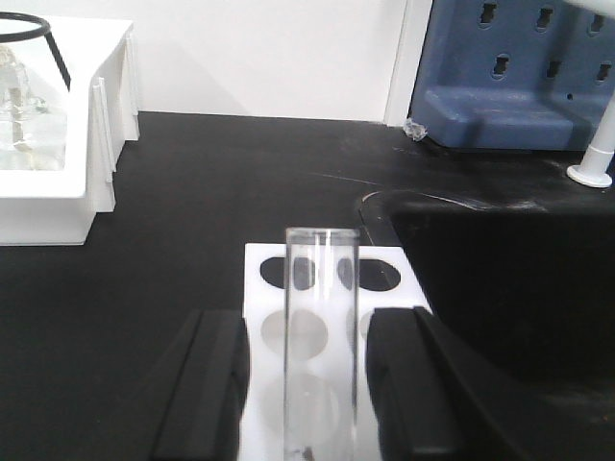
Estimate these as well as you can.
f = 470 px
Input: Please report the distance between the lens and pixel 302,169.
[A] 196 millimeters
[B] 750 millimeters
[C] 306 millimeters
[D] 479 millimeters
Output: D
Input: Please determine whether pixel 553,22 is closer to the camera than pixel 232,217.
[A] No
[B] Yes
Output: A
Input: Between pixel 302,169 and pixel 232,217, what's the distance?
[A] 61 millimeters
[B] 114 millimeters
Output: B
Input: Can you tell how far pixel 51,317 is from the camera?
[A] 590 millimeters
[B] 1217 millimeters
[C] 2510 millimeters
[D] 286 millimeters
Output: D
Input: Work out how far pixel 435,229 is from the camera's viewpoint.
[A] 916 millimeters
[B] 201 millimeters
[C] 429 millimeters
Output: C
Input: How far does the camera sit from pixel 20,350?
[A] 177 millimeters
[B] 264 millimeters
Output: B
